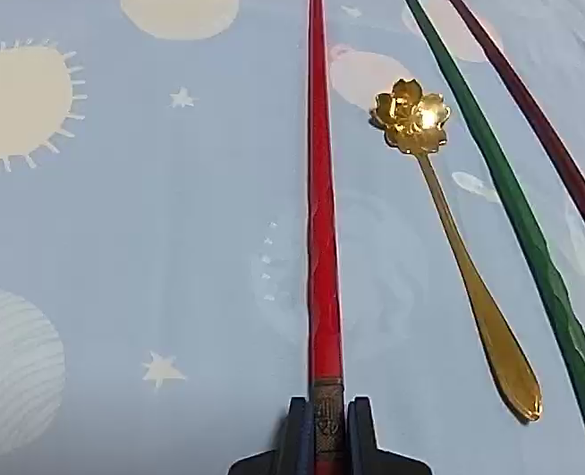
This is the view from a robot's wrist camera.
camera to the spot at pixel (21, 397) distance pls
Around 11.8 centimeters
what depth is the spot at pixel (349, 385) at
Around 13.3 centimeters
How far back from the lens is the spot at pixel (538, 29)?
Around 24.6 centimeters
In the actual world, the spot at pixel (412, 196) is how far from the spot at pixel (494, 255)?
Around 3.2 centimeters
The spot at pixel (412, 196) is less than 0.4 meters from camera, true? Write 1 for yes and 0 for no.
1
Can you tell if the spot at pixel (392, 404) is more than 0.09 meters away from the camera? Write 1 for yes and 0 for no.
1
